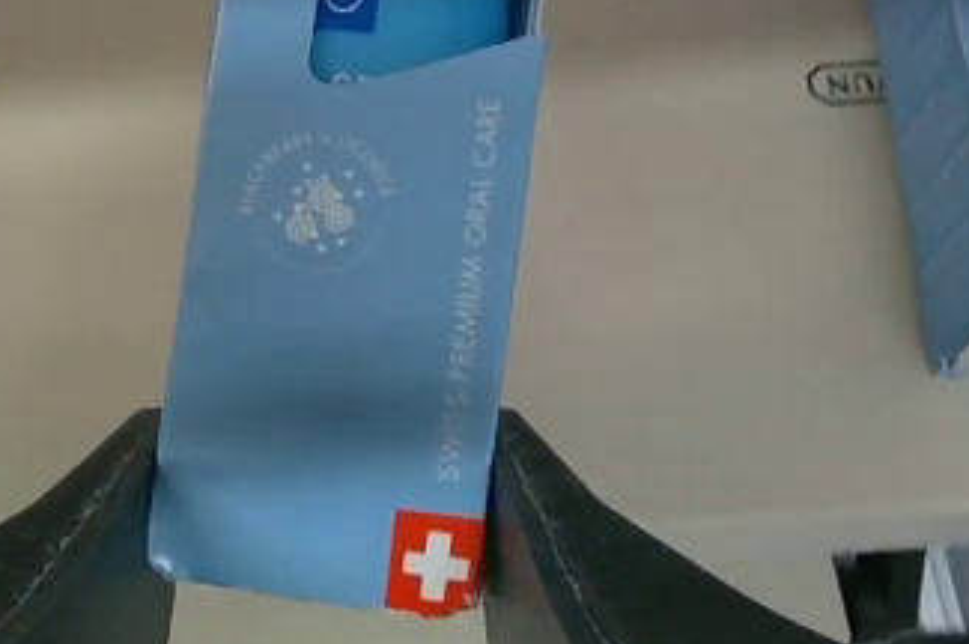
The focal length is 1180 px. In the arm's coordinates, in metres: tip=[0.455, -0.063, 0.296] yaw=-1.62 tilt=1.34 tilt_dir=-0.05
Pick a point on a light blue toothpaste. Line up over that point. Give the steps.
Light blue toothpaste: at (377, 96)
Going straight down, the gripper lands at: (327, 435)
Offset right in the image ≈ 0.007 m
Offset up in the image ≈ 0.026 m
Image right, in the arm's axes = (cos(yaw), sin(yaw)) = (cos(-1.62), sin(-1.62)) = (-0.049, -0.999)
Image up, in the arm's axes = (-sin(yaw), cos(yaw)) = (0.999, -0.049)
Move = offset right * image right + offset up * image up = 0.007 * (-0.049, -0.999) + 0.026 * (0.999, -0.049) = (0.026, -0.008) m
Target = tip + move = (0.455, -0.063) + (0.026, -0.008) = (0.481, -0.071) m
Length of the move = sqrt(0.026^2 + (-0.008)^2) = 0.027 m
Lined up already (within 0.02 m)? 0.027 >= 0.02, so no
